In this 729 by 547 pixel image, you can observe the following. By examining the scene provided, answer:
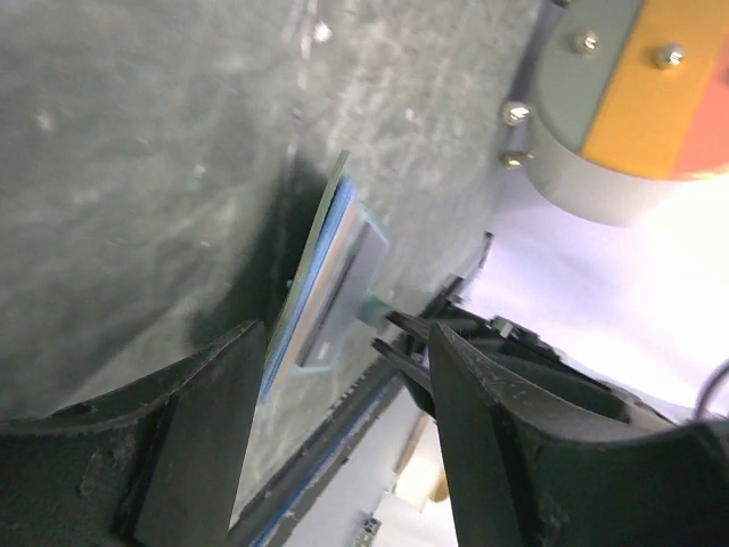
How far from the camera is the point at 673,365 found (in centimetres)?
73.1

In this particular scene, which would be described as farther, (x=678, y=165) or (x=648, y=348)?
(x=648, y=348)

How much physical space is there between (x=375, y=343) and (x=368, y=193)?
8.6 cm

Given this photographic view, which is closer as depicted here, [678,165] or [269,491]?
[269,491]

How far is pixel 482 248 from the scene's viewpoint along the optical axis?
2.645 feet

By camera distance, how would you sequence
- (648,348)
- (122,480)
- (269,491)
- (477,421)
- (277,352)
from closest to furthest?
(122,480) → (477,421) → (277,352) → (269,491) → (648,348)

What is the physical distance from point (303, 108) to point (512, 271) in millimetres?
714

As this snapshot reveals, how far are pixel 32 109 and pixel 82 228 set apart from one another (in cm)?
3.0

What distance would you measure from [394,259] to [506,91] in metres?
0.26

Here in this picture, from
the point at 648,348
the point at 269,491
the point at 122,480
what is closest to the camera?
the point at 122,480

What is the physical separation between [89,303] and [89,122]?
4.8 centimetres

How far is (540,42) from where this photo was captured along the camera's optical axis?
54.9cm

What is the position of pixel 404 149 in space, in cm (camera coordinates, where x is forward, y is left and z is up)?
(28.4, -2.6, 8.0)

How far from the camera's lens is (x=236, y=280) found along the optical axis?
0.579ft

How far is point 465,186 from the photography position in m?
0.48

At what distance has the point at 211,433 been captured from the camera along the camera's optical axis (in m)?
0.10

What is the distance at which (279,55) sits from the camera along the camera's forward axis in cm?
14.9

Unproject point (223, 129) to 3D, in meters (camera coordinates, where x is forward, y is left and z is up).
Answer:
(0.140, 0.044, 0.046)

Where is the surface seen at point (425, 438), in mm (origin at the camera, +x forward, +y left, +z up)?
(1001, -139, -363)

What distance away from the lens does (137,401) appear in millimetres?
79

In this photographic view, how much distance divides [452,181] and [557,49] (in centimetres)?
19.6

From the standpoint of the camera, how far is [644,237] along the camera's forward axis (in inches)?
27.25

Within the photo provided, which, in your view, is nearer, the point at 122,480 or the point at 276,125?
the point at 122,480
